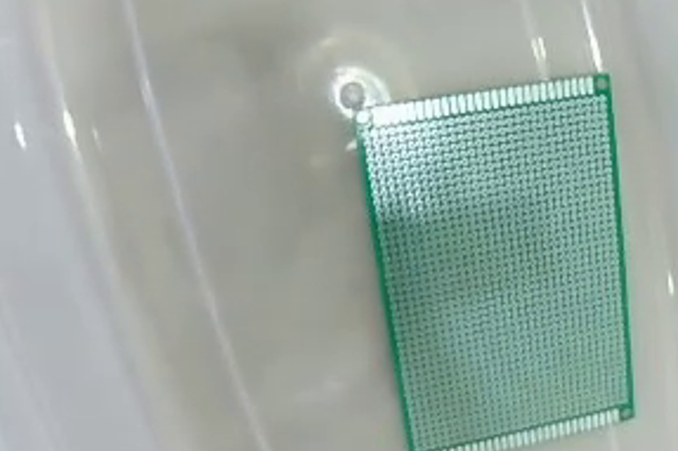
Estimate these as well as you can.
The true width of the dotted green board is 8.0 centimetres.
